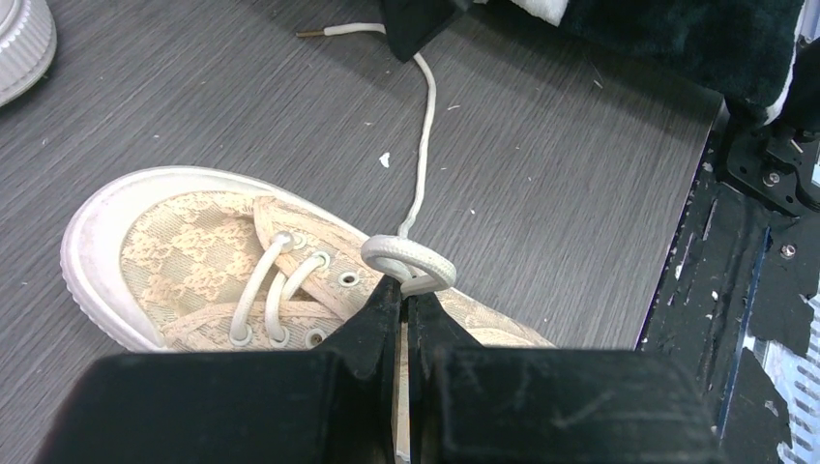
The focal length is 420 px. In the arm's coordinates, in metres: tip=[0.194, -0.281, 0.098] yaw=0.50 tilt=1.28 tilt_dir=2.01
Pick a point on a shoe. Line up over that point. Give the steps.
Shoe: pixel (26, 21)
Going straight down, the gripper lands at: (402, 284)
Offset right in the picture ≈ -0.188 m
Offset up in the picture ≈ 0.142 m
Picture right, in the arm's axes = (cos(yaw), sin(yaw)) = (cos(0.50), sin(0.50)) = (0.878, 0.479)
Picture up, in the arm's axes = (-sin(yaw), cos(yaw)) = (-0.479, 0.878)
Move = offset right × picture right + offset up × picture up = -0.188 × (0.878, 0.479) + 0.142 × (-0.479, 0.878) = (-0.233, 0.035) m
New position = tip + move = (0.194, -0.281) + (-0.233, 0.035) = (-0.039, -0.246) m
Length of the move = √((-0.233)² + 0.035²) = 0.236 m
Lined up before the move (within 0.02 m)? 0.236 ≥ 0.02, so no
